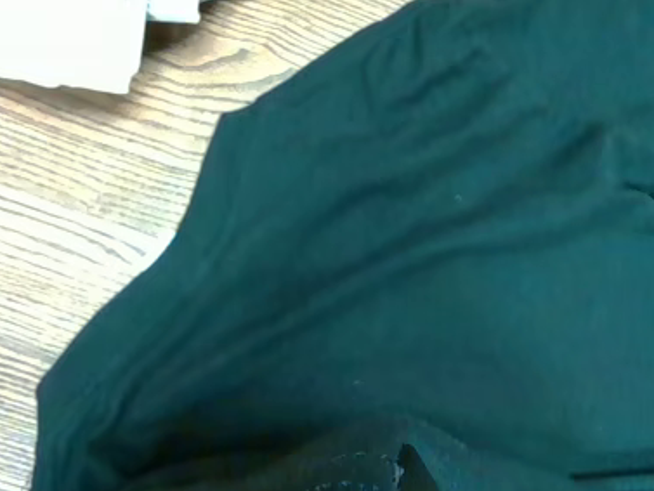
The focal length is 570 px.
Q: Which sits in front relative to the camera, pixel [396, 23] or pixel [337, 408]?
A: pixel [337, 408]
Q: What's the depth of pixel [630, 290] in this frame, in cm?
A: 32.7
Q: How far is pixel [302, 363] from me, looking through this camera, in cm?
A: 30.0
